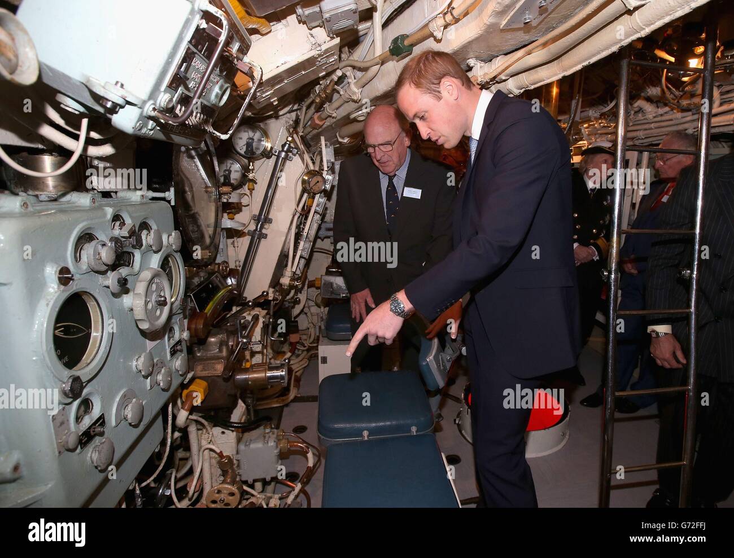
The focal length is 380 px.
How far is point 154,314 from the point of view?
1.38 metres

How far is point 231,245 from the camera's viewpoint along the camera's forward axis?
3158mm

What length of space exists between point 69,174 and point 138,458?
3.55 ft

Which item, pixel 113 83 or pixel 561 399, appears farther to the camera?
pixel 561 399

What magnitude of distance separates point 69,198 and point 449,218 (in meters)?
2.42

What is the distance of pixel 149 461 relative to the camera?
205 cm

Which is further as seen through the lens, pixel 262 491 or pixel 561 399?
pixel 561 399

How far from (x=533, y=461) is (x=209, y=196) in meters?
2.97

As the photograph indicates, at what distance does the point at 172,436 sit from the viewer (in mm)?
2057

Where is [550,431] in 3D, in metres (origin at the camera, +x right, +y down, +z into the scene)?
(1.41, 1.18, 2.95)

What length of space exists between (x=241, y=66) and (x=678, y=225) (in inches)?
95.0

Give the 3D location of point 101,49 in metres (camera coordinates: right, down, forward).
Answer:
(-0.71, -0.61, 1.01)

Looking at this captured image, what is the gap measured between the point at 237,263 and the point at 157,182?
1275 mm

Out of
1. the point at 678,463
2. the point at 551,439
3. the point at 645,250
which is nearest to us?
the point at 678,463

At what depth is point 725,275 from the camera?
204 cm

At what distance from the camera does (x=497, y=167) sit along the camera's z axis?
1.49 metres

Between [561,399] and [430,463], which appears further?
[561,399]

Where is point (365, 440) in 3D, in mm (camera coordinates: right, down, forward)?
(-7, 774, 1828)

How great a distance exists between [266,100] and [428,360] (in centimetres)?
180

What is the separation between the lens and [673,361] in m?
2.21

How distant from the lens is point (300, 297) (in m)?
4.62

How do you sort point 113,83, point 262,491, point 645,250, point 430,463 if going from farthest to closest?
1. point 645,250
2. point 262,491
3. point 430,463
4. point 113,83

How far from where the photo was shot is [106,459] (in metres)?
1.17
